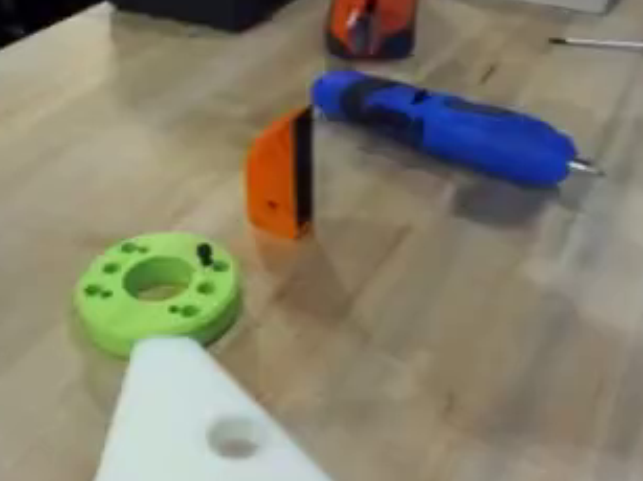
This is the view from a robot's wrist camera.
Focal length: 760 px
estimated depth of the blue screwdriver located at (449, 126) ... 20.8 inches
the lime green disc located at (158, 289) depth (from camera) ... 17.3 inches
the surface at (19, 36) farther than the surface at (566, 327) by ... 85.2 inches
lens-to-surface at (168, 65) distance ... 27.2 inches
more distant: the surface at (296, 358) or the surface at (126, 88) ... the surface at (126, 88)
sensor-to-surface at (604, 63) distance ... 27.4 inches
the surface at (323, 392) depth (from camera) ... 14.9 inches
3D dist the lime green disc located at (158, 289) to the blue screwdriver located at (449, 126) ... 9.0 inches
